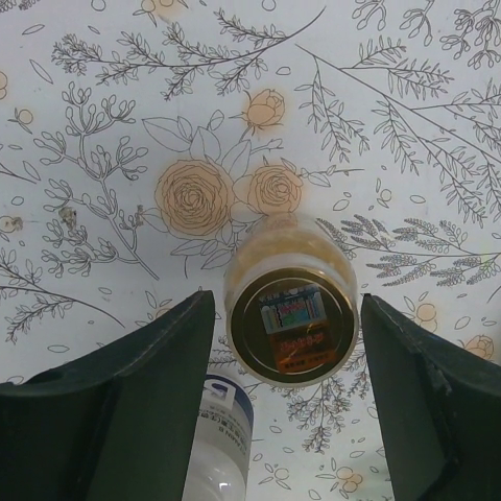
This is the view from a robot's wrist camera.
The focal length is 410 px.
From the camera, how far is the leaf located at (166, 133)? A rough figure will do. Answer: The leaf located at (166, 133) sits about 20cm away.
